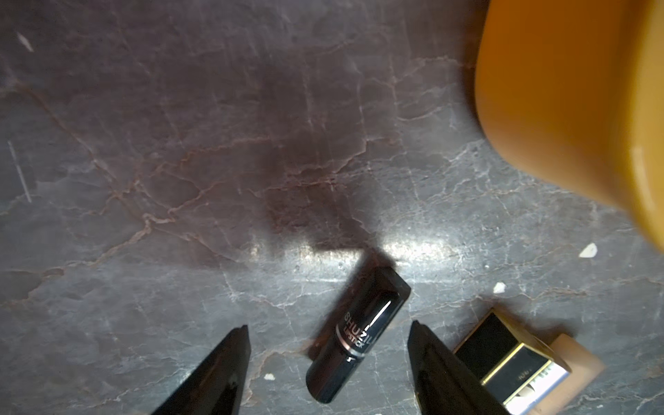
end effector lateral offset to the black lipstick at pixel (384, 294) ... 25 mm right
gripper advance to level with the black lipstick at pixel (384, 294) ... 15 mm
up/down move to align with the black lipstick at pixel (384, 294) (tool frame) ... 6 mm up
